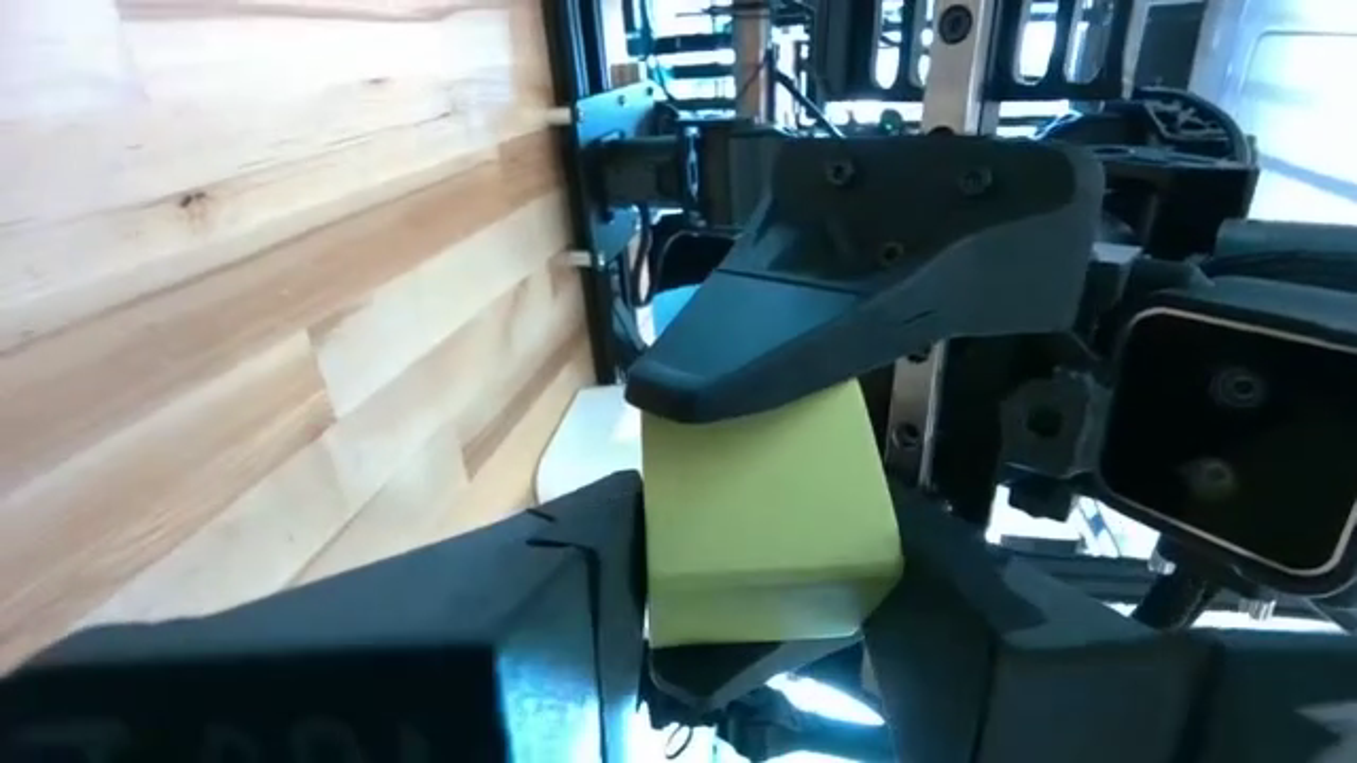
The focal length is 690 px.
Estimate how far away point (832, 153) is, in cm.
12.6
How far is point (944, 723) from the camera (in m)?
0.07
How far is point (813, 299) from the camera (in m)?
0.10
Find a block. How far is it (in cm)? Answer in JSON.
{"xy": [766, 499], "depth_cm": 8.9}
